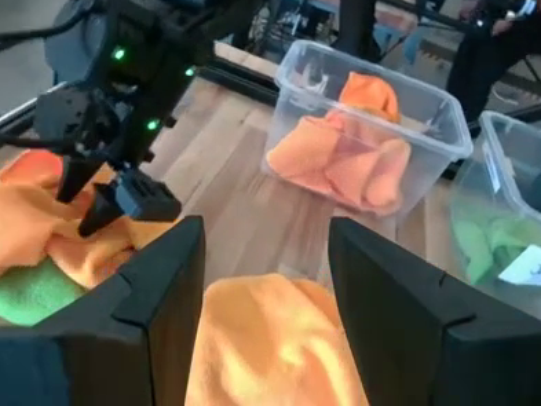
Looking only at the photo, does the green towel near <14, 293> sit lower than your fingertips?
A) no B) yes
B)
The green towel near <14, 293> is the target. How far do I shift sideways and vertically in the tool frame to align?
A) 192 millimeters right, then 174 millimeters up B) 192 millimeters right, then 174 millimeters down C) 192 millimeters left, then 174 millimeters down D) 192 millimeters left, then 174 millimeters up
C)
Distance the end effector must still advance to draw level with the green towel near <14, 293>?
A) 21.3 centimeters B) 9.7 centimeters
A)
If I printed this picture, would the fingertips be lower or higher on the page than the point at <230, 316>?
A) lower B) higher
B)
